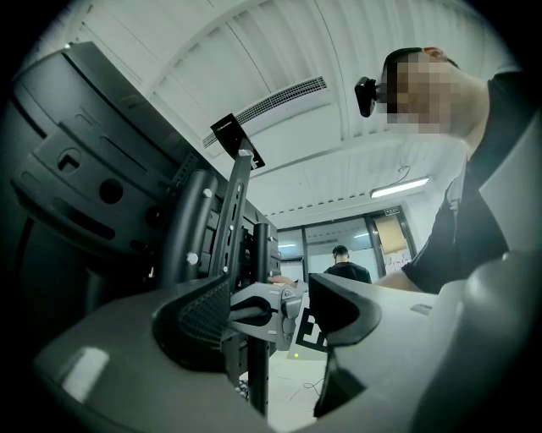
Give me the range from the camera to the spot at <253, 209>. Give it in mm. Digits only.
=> 623
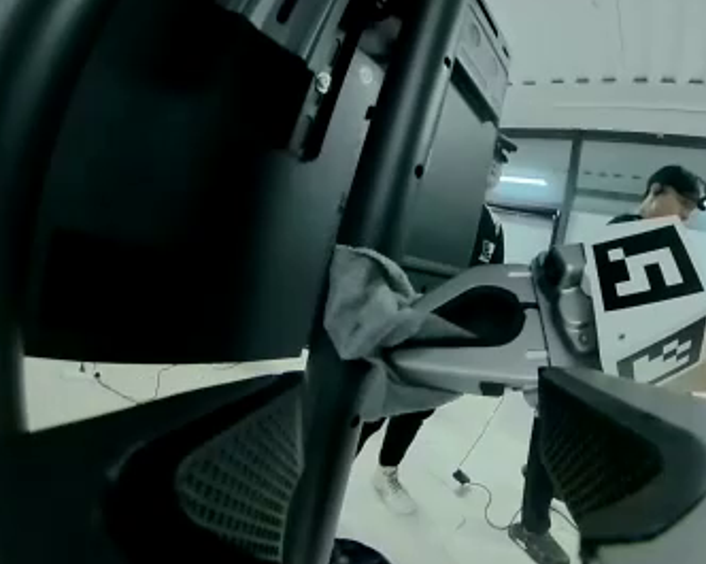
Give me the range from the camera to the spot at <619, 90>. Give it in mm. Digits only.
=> 1830
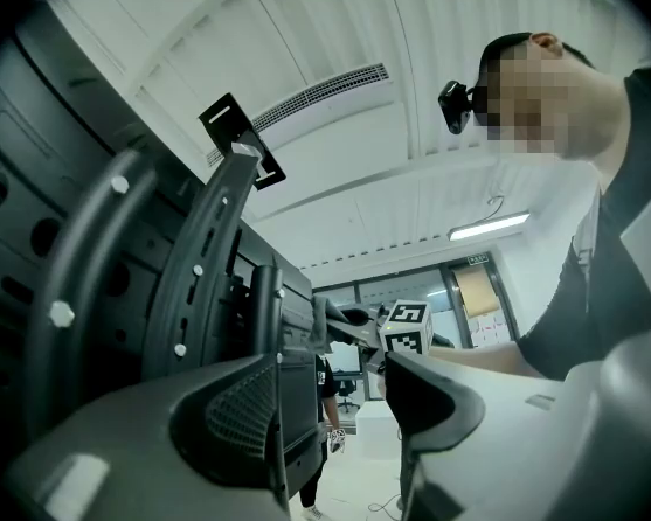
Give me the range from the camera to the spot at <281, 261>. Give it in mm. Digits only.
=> 588
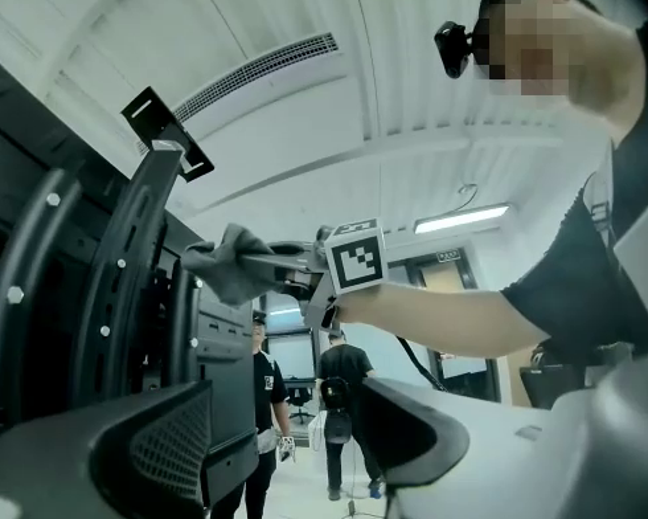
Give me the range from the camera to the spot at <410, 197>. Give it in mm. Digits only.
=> 2437
